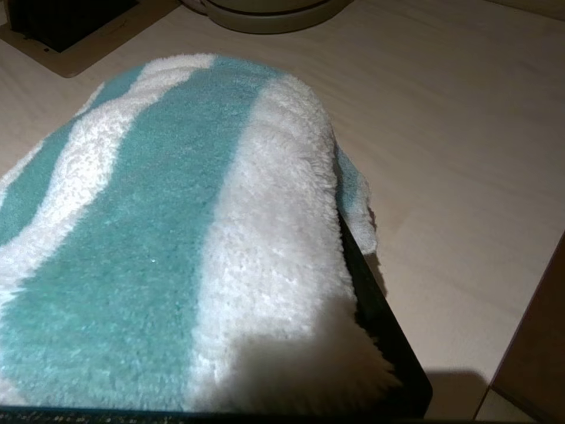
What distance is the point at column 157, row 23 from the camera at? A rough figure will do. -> about 34 centimetres
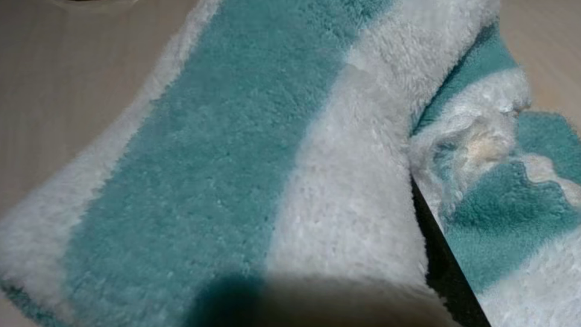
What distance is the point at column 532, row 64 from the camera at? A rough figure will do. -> about 21 centimetres
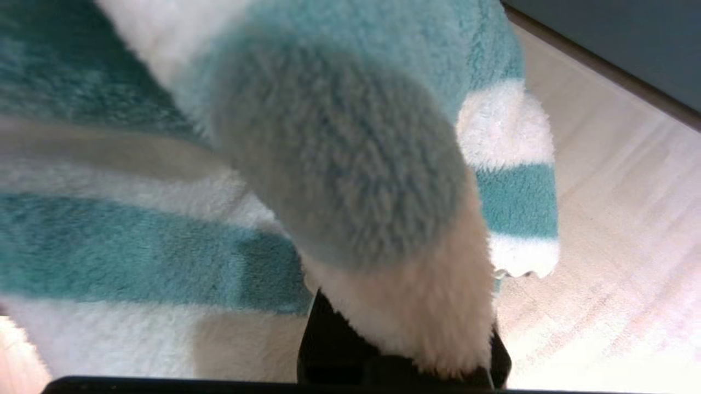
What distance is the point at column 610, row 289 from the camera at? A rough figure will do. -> about 15 centimetres
